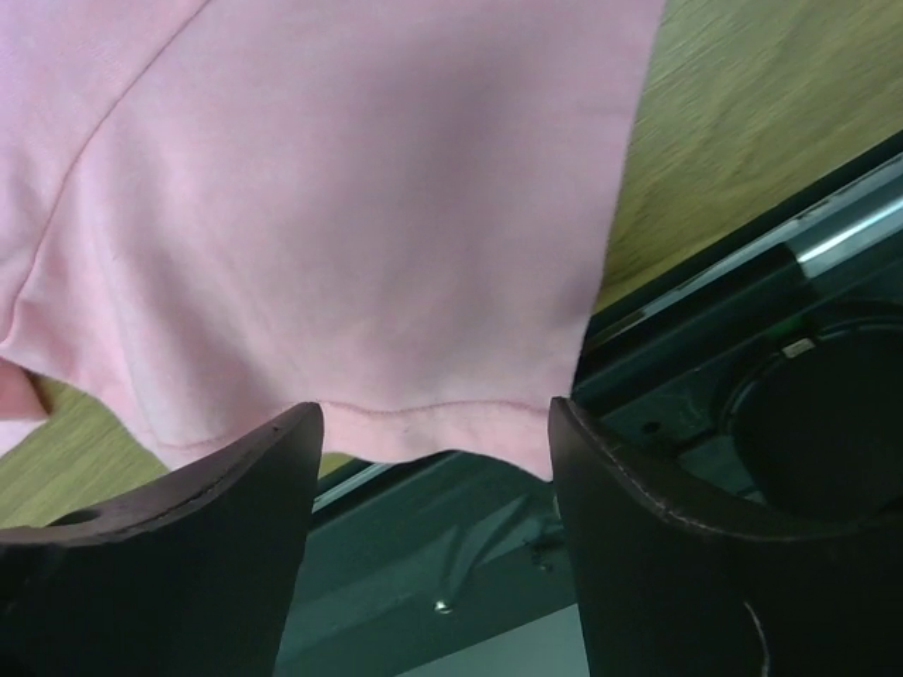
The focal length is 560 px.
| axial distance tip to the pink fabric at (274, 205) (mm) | 40 |
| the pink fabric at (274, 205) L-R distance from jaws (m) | left 0.042 |
